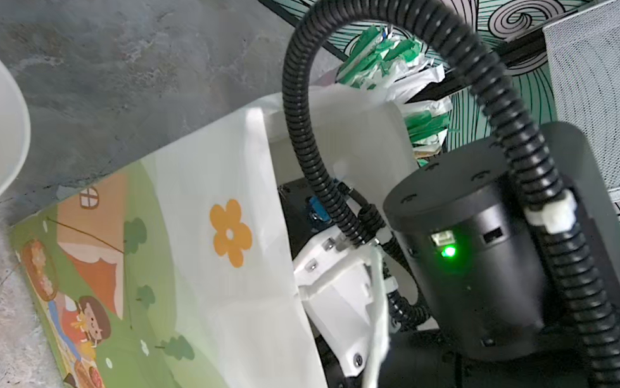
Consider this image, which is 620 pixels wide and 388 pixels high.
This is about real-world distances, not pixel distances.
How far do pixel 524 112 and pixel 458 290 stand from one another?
0.057 m

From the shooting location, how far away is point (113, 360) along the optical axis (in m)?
0.266

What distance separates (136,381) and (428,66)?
37.6cm

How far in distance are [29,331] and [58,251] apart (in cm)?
8.8

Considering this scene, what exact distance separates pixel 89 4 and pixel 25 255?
0.236m

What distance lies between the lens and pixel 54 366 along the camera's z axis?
0.334m

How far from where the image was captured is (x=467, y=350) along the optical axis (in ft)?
0.462

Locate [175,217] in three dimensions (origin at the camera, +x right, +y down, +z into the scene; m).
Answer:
(-0.058, 0.011, 0.196)

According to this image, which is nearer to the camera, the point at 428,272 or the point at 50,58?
the point at 428,272

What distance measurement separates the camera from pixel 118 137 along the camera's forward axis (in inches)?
16.50

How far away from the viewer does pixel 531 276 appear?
124 mm

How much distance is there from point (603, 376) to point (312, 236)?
0.132 metres

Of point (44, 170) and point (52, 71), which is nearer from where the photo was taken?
point (44, 170)

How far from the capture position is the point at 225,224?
17.4cm

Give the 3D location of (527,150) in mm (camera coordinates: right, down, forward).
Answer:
(55, -10, 102)

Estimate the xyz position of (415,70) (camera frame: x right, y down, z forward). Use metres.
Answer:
(0.115, -0.121, 0.452)

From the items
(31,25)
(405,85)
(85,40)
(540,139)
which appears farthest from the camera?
(405,85)

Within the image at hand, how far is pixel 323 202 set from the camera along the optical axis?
0.193 m

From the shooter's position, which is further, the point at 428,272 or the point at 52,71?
the point at 52,71

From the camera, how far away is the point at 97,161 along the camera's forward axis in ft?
1.310

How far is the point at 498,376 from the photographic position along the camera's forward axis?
0.495ft

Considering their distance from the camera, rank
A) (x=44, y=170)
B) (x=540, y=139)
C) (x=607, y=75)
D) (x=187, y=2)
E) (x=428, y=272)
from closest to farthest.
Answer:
1. (x=540, y=139)
2. (x=428, y=272)
3. (x=44, y=170)
4. (x=187, y=2)
5. (x=607, y=75)

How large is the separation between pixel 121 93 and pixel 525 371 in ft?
1.356
